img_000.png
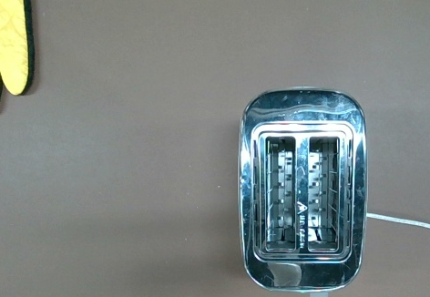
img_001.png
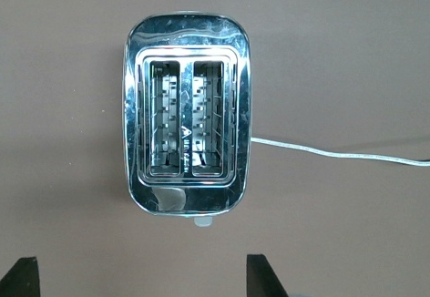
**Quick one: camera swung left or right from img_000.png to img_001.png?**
right

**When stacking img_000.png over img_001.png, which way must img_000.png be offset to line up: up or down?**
up

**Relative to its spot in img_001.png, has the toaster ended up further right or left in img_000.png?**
right

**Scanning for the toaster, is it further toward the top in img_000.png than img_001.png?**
no

